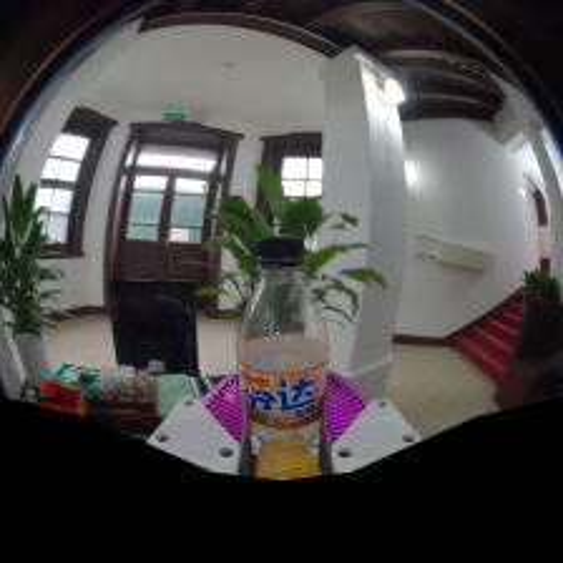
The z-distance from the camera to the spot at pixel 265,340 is 10 cm.
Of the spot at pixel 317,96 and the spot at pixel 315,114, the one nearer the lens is the spot at pixel 317,96.
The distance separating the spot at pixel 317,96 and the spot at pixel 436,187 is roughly 232 cm.
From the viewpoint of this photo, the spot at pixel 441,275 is 258 cm away.
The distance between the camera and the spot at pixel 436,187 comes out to 248 cm.
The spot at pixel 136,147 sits 274 cm from the camera.
